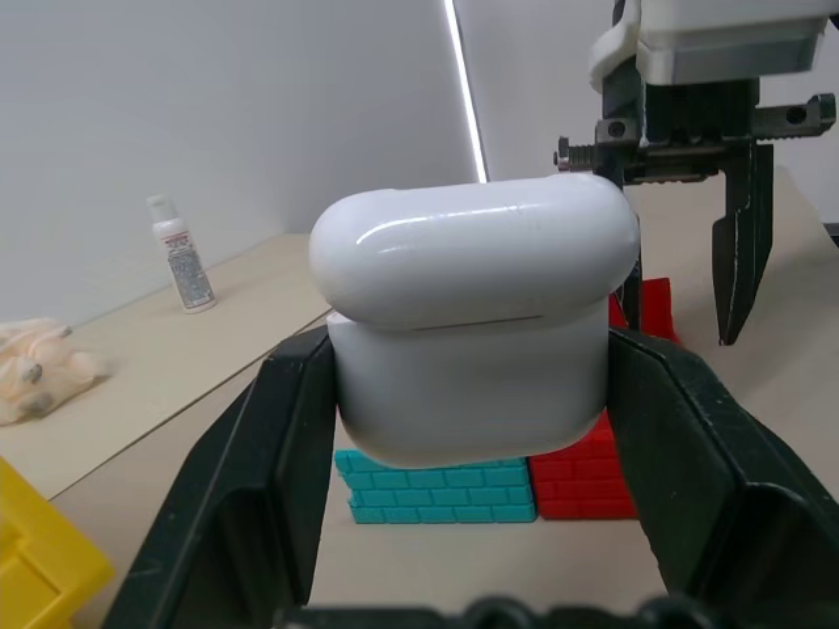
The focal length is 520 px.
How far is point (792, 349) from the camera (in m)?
0.24
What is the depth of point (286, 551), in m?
0.07
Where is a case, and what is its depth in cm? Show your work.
Pixel: (472, 329)
Endpoints: (329, 335), (606, 310)
Apparent size = √((606 - 329)² + (335 - 310)²) = 278 px
Actual size ≈ 4.7 cm
Distance from the camera = focal length × actual size / apparent size = 520 × 4.7 / 278 = 8.8 cm
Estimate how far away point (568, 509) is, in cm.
17.8
